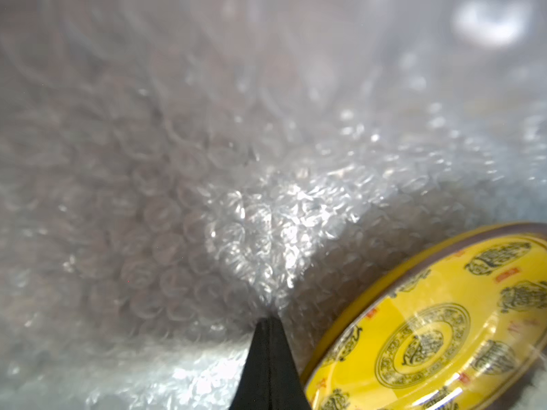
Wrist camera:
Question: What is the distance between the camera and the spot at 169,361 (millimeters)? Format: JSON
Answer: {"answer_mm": 88}

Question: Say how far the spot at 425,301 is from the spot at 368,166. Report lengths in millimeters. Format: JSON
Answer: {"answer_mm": 67}

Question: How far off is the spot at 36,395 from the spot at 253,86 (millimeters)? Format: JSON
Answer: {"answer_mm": 124}

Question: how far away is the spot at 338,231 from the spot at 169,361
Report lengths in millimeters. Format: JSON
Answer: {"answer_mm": 79}

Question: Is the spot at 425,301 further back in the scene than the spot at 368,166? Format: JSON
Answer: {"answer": true}

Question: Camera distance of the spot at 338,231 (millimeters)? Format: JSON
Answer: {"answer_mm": 85}

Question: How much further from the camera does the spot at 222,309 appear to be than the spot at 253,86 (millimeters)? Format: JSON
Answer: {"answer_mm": 24}

